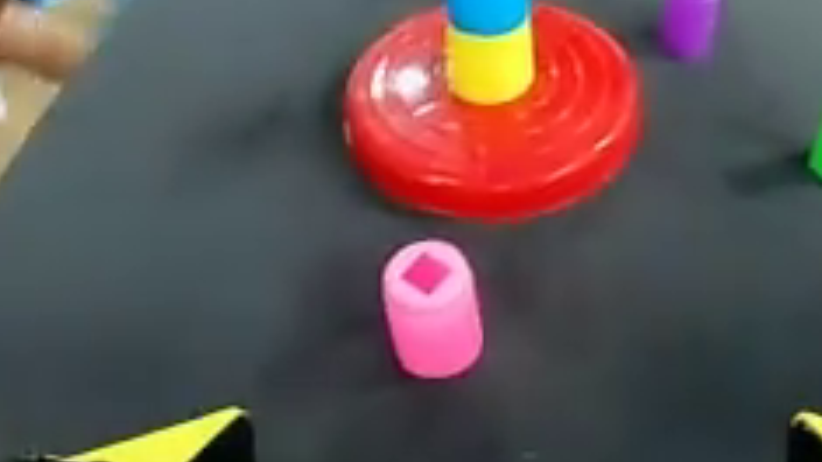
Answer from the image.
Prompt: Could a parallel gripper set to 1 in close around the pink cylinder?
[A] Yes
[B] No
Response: B

